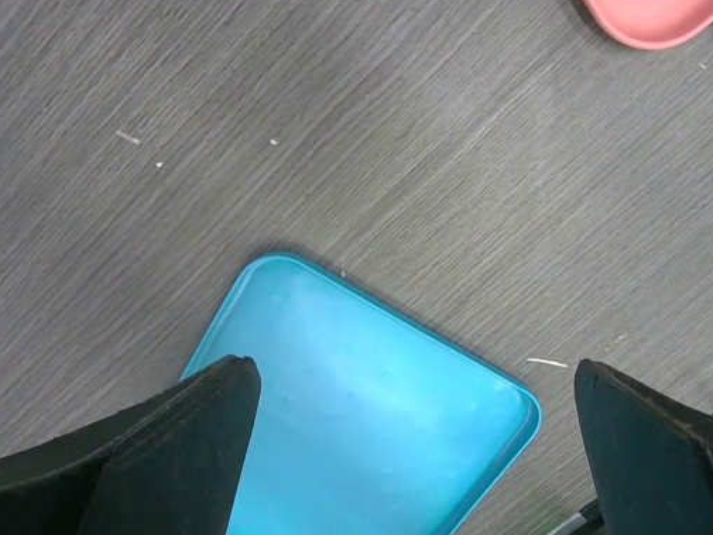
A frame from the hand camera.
Query: Does the turquoise tray at 387,428 lie left or right of the jaws? Return JSON.
Result: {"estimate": "left"}
Query: What lateral correction lines the TCP up with the pink tray at 650,2 (metres)? Return JSON. Positive means right.
Result: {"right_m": 0.106}
Query: How far is it, along the gripper's heading, from the fingertips to the turquoise tray at 387,428 (metres)? Return JSON.
Result: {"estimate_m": 0.067}
